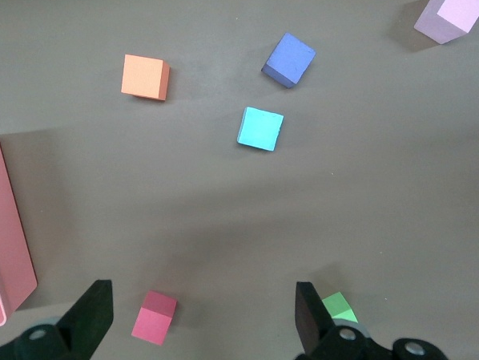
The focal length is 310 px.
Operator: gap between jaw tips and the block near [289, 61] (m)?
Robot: roughly 0.408m
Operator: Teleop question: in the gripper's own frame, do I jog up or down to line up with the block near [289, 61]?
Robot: up
